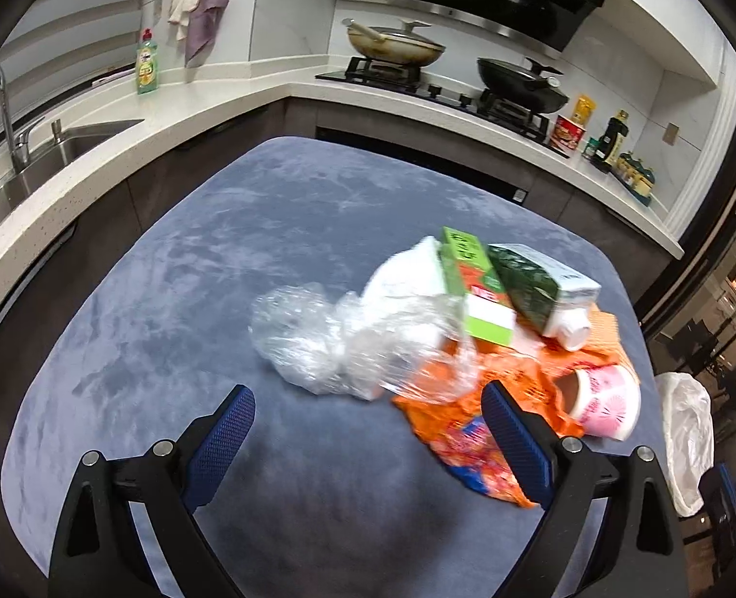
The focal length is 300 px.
| the point at (309,225)/the point at (446,435) farther from lens | the point at (309,225) |
| the point at (431,240)/the point at (482,281) farther from lens | the point at (431,240) |
| the point at (245,418)/the point at (259,253) farther from lens | the point at (259,253) |
| real distance the point at (245,418) to the point at (482,281) | 17.8 centimetres |
| the point at (310,189) depth estimate | 35.0 centimetres |
